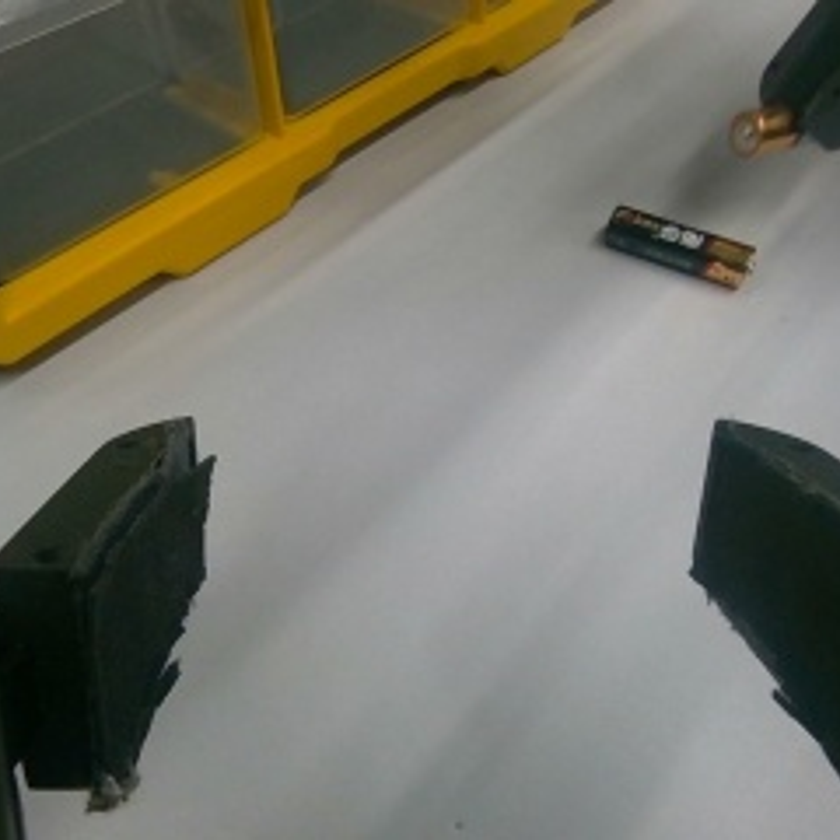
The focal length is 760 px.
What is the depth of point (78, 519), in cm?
7.3
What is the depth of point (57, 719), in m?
0.068
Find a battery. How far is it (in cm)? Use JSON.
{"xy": [687, 250], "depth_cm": 25.8}
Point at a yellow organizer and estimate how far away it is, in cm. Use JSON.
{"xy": [33, 148], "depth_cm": 21.4}
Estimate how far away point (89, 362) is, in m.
0.248
